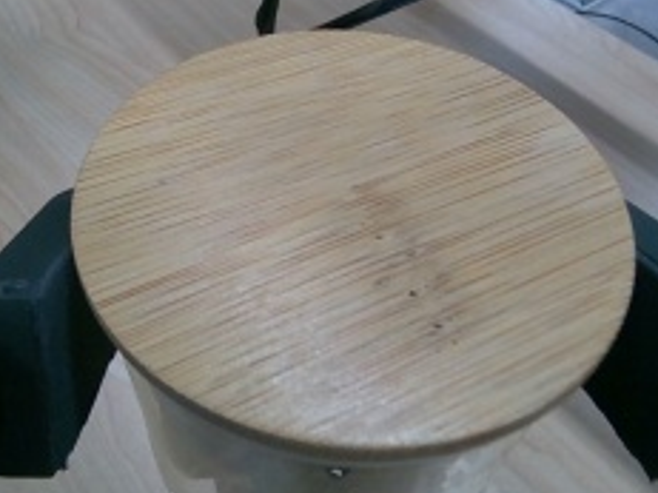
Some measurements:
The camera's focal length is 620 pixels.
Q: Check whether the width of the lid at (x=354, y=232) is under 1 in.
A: Nope.
